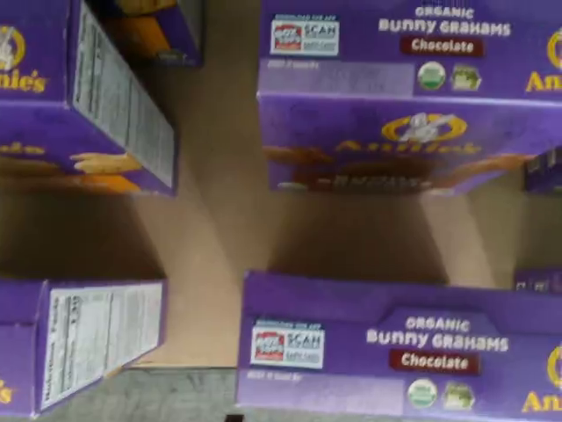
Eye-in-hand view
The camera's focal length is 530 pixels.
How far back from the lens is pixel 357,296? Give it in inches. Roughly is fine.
7

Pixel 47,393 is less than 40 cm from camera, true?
Yes

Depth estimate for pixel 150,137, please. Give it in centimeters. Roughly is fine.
31

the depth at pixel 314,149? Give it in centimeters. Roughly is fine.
26

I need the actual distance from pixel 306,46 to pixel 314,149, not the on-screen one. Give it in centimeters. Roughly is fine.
7

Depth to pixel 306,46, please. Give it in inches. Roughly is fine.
8

